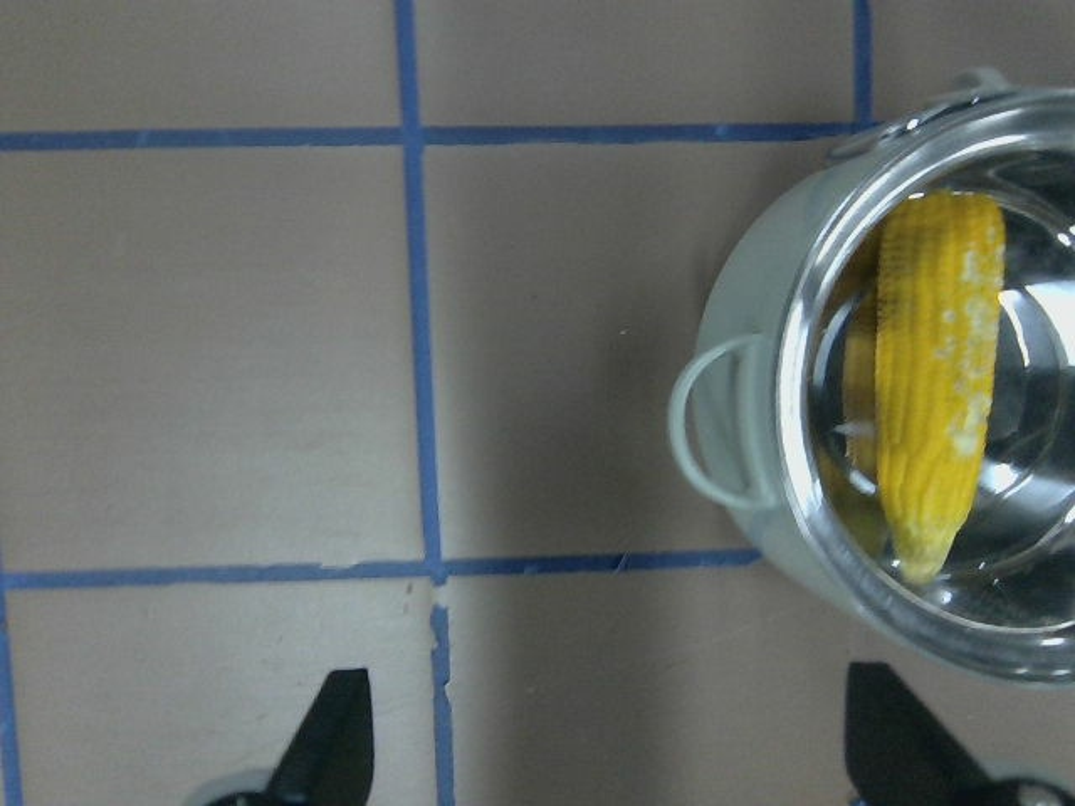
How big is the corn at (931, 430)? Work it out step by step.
Actual size ≈ 18.2 cm
Opposite edges: (922, 584), (945, 191)
Size in the image = √((945 - 922)² + (584 - 191)²) = 394 px
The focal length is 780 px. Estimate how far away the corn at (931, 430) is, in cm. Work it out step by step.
Distance = focal length · actual size / size in the image = 780 · 18.2 / 394 = 36.0 cm
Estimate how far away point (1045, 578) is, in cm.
38.1
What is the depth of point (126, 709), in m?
0.428
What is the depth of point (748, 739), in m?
0.448
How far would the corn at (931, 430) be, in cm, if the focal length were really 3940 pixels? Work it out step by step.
Distance = focal length · actual size / size in the image = 3940 · 18.2 / 394 = 182.0 cm
